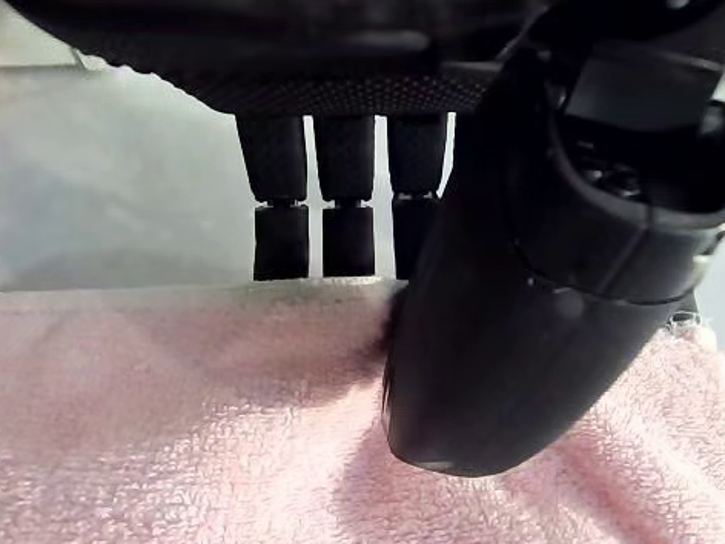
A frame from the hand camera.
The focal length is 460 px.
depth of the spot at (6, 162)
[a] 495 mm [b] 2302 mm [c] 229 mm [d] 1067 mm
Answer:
[c] 229 mm
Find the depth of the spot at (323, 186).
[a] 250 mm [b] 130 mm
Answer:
[b] 130 mm
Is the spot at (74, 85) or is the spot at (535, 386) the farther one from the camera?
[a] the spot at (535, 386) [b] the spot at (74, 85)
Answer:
[b] the spot at (74, 85)
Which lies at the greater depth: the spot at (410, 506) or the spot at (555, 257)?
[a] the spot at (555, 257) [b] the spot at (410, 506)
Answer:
[b] the spot at (410, 506)
